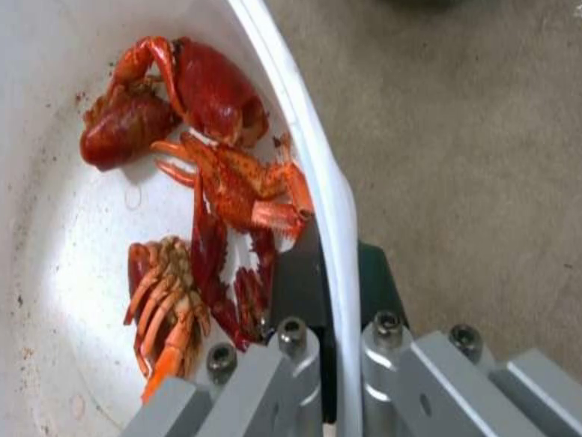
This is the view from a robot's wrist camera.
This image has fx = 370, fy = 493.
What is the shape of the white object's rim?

The rim is curved.

Range to the surface at (204,56)? (in mm) Tell me briefly.

Roughly 161 millimetres.

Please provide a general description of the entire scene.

Several red and orange crustacean pieces, including claws and legs, lie inside a white container with a curved rim. The container rests beside a plain grey-brown surface. Metallic gripper parts with dark tips are visible at the bottom of the view, on both sides of the rim.

how far away is the bowl at (1,165) from the camera in this shot
(in mm) Answer in a sentence.

It's roughly 187 millimetres from the lens.

How much distance separates the camera from the surface at (128,75)? (in mm) Tell me briefly.

Roughly 169 millimetres from the viewpoint.

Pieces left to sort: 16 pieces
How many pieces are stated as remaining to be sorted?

16 pieces

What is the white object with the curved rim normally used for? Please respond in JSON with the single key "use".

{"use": "holding or containing items"}

